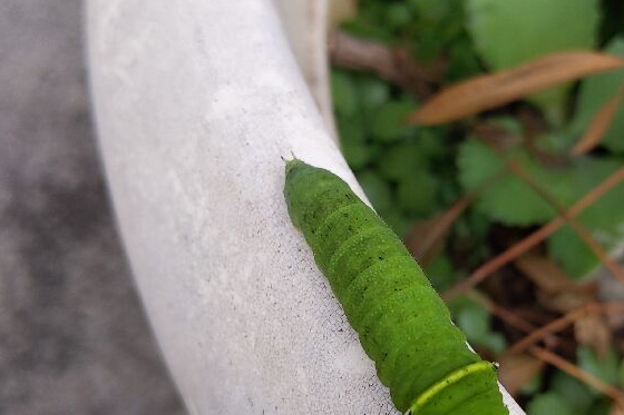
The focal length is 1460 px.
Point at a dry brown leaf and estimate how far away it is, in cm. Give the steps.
Location: (514, 85)
Opposite edges: (408, 118), (622, 58)
Size in the image = sqrt((622 - 408)^2 + (118 - 58)^2) = 222 px
Physical size: about 4.0 cm
Distance = focal length * physical size / size in the image = 1460 * 4.0 / 222 = 26.3 cm
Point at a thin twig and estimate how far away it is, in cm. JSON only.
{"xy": [591, 196], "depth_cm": 27.1}
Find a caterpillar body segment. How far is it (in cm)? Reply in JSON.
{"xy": [405, 329], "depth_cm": 18.8}
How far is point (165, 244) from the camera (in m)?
0.20
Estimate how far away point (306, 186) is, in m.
0.20
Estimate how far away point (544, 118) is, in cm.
29.2
